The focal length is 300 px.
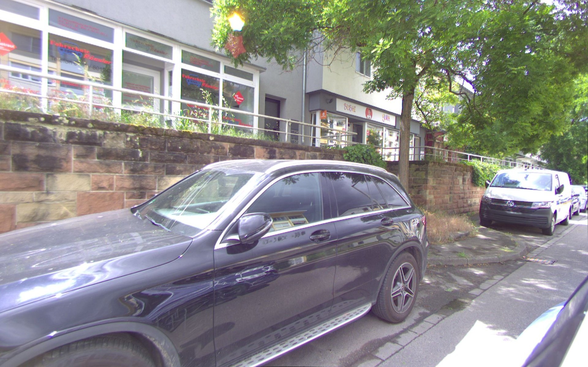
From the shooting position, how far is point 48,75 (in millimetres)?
3426

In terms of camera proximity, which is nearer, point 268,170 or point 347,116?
point 268,170

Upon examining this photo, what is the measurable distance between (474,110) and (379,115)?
17.9ft

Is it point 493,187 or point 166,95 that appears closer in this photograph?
point 166,95

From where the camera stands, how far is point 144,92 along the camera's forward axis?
4084 mm

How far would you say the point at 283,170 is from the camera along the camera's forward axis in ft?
7.42

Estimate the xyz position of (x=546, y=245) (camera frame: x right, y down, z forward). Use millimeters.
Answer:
(6080, 1488, 7210)

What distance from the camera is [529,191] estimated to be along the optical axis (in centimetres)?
908

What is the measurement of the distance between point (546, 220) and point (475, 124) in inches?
137

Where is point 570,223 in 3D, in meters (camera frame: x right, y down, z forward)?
(10.32, 1.53, 11.20)

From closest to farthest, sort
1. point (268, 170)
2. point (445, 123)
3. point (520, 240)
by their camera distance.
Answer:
1. point (268, 170)
2. point (520, 240)
3. point (445, 123)

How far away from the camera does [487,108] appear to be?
18.6 ft

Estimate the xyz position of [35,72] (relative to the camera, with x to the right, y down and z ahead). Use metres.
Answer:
(-2.81, -1.14, 3.35)

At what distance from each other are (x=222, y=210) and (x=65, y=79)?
234 cm

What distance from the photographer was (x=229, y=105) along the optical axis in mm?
5387

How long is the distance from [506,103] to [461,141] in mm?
5872

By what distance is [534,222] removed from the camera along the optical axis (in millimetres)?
8779

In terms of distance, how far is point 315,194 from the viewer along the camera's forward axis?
2707 millimetres

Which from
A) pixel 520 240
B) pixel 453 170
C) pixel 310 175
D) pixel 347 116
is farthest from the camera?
pixel 347 116

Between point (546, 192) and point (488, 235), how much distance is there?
3.10 metres

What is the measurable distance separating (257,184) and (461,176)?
10917 millimetres

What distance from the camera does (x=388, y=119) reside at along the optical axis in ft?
49.7

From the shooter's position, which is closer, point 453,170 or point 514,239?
point 514,239
